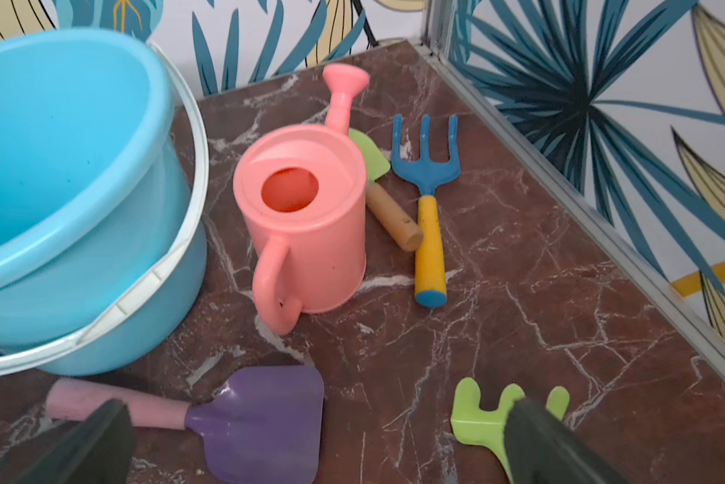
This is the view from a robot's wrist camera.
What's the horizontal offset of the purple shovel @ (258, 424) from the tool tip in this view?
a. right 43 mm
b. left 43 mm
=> b
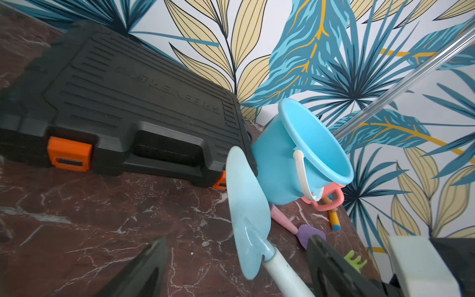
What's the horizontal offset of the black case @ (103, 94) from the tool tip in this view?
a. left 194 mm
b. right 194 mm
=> a
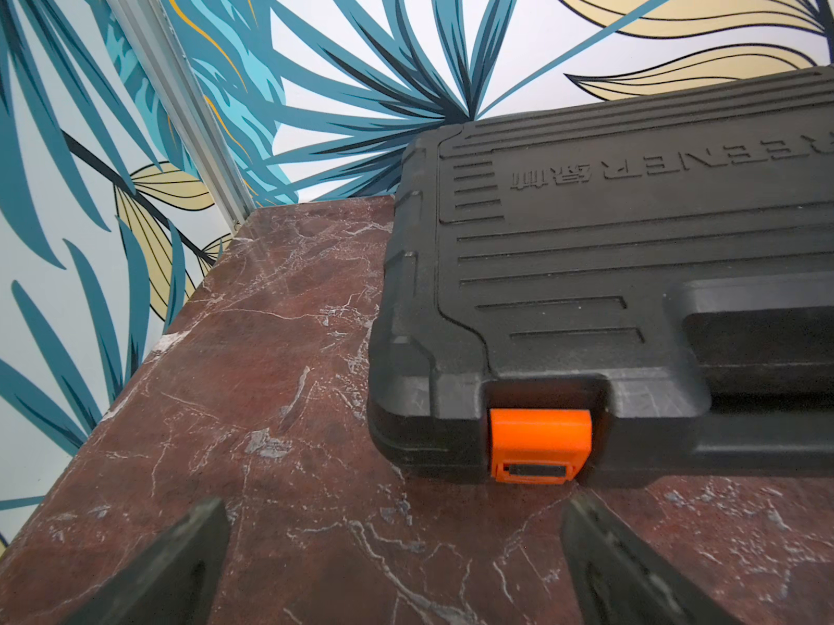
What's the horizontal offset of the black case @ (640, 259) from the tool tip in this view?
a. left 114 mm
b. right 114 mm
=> b
